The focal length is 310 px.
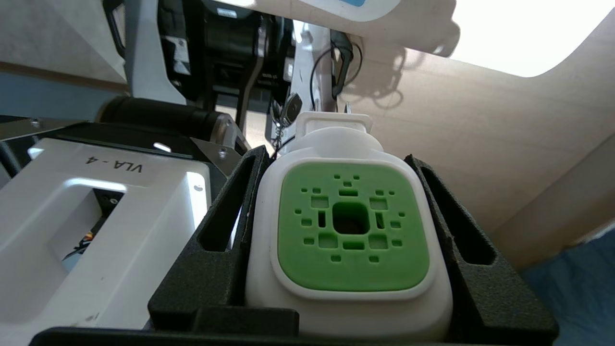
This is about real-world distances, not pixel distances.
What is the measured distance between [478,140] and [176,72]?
3.481 ft

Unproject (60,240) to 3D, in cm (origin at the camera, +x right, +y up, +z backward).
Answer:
(-25.5, -6.8, -31.4)

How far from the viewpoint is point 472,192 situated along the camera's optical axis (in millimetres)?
1398

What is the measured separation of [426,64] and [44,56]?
1310 millimetres

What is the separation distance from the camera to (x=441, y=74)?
1.000 m

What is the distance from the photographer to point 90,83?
1129mm

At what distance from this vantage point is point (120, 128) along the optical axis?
368 millimetres

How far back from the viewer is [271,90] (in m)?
0.924

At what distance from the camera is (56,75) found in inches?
43.98

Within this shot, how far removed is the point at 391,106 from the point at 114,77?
39.69 inches

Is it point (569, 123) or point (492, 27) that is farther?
point (569, 123)

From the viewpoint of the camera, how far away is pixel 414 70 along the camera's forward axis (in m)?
1.003

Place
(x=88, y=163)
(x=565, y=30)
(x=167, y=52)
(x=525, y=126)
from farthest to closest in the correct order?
(x=525, y=126), (x=167, y=52), (x=88, y=163), (x=565, y=30)

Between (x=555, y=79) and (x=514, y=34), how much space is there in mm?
1048

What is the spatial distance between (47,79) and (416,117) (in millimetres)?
1336

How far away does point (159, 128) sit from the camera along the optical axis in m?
0.403

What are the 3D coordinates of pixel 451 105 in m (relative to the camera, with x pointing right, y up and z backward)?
(0.492, 0.239, -1.079)

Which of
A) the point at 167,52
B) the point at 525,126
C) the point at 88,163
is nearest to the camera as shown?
the point at 88,163

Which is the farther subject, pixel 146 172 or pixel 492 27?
pixel 146 172

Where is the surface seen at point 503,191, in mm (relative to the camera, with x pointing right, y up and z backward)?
(852, -78, -1364)

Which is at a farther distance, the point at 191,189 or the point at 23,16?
the point at 23,16

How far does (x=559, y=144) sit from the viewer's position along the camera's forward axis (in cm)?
114.3

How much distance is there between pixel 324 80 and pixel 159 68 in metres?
0.433
